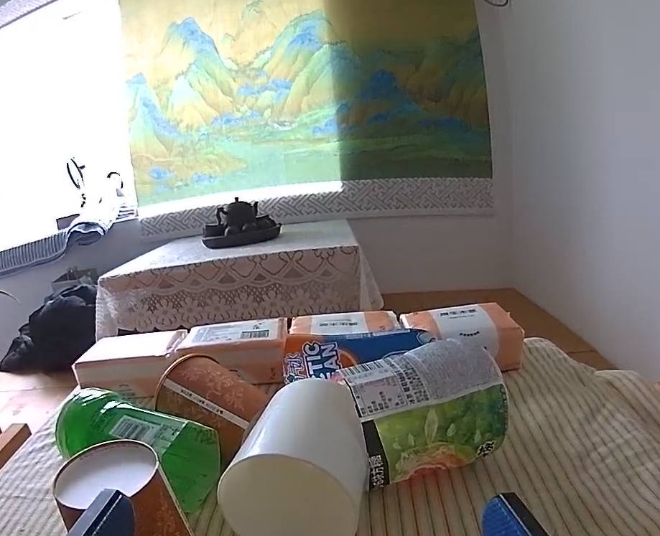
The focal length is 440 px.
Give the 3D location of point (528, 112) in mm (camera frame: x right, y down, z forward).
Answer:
(745, -630, 1506)

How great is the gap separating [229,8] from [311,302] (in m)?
1.333

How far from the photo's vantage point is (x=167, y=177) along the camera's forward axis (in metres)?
1.740

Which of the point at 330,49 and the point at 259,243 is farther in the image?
the point at 330,49

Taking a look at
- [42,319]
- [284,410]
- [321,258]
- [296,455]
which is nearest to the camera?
[296,455]

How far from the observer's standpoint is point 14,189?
226.2cm

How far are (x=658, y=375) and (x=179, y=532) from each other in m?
1.139

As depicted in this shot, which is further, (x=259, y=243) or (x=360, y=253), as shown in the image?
(x=259, y=243)

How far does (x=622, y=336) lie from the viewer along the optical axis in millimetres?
1036

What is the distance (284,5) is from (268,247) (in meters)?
1.126

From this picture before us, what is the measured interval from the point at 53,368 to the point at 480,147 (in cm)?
183.3

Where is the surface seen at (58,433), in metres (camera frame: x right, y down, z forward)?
(-0.197, 0.110, 0.259)

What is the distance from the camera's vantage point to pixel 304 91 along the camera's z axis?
5.506 feet

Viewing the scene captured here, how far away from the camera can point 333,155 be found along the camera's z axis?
173.4cm

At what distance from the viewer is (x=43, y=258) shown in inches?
69.79

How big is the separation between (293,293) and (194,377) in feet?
2.611

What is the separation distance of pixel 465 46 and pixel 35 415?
202.1 centimetres

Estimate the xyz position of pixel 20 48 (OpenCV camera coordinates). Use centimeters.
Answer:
(-176.6, -146.2, 194.2)

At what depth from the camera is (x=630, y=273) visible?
0.998 meters

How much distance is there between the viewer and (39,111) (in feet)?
6.486

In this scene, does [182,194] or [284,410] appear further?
[182,194]

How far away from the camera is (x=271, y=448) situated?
0.195 metres

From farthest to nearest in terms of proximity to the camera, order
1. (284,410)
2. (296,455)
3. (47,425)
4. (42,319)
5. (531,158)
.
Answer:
(531,158)
(42,319)
(47,425)
(284,410)
(296,455)
